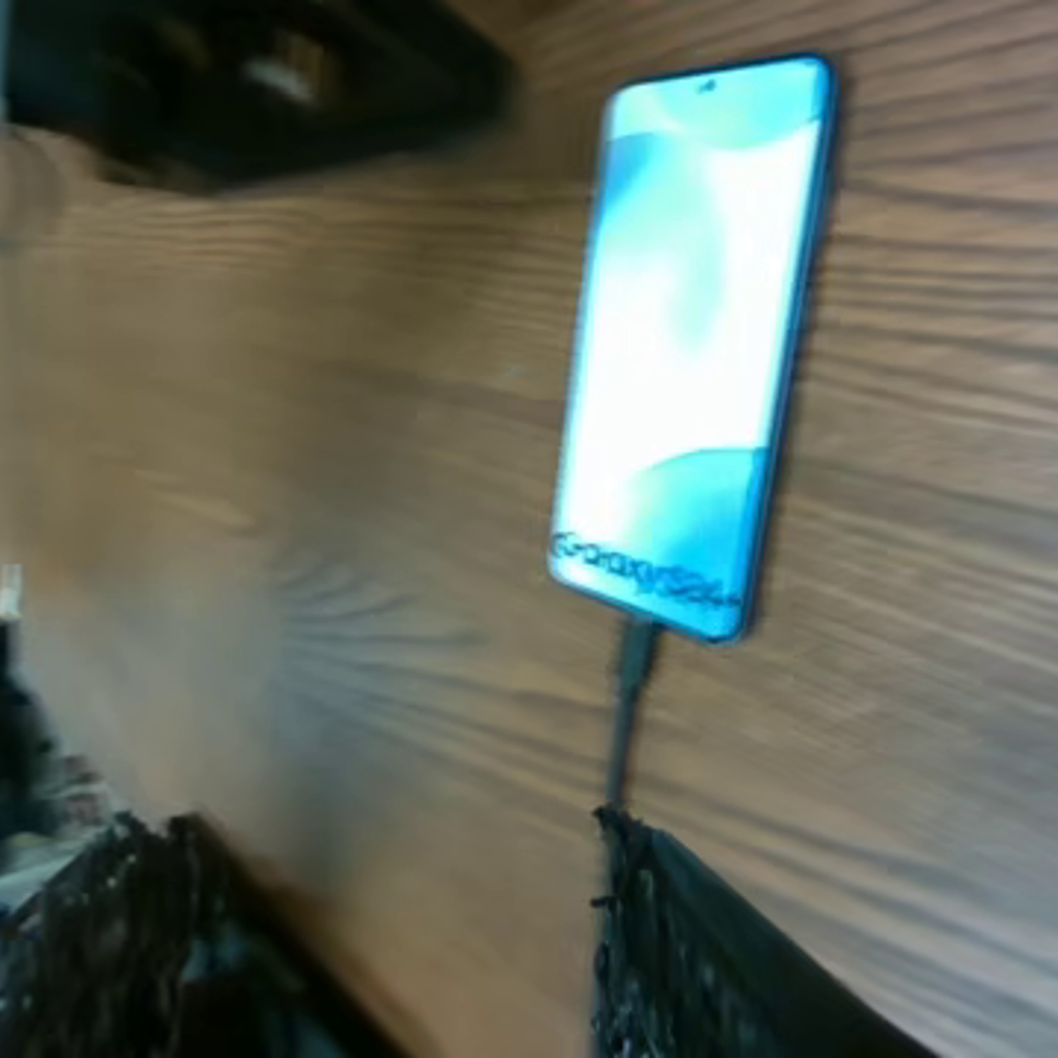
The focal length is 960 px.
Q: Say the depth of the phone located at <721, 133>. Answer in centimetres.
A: Roughly 26.0 centimetres.
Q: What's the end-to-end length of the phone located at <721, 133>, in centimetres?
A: About 15.6 centimetres.
